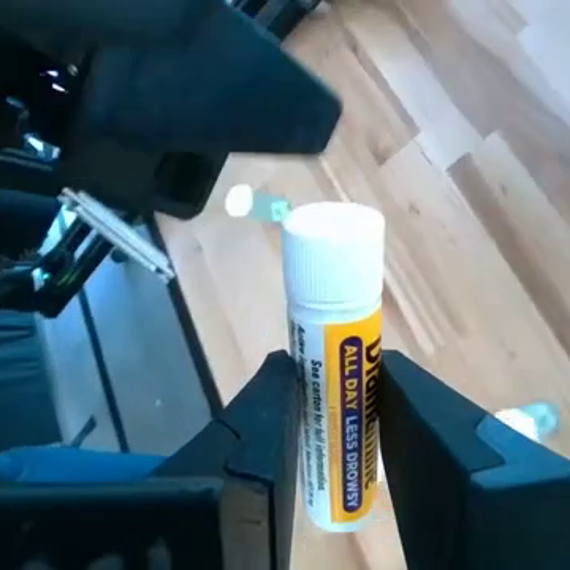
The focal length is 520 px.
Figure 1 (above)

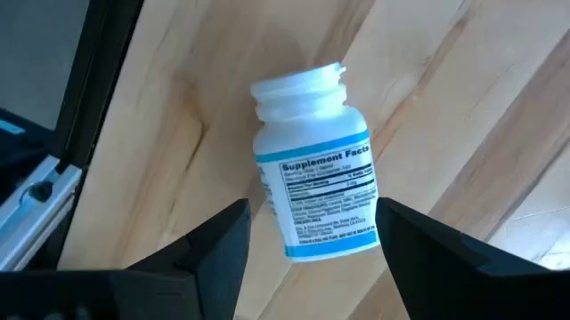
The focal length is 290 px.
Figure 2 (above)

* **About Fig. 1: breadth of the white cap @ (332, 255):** 17 mm.
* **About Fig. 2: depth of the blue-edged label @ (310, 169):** 118 mm.
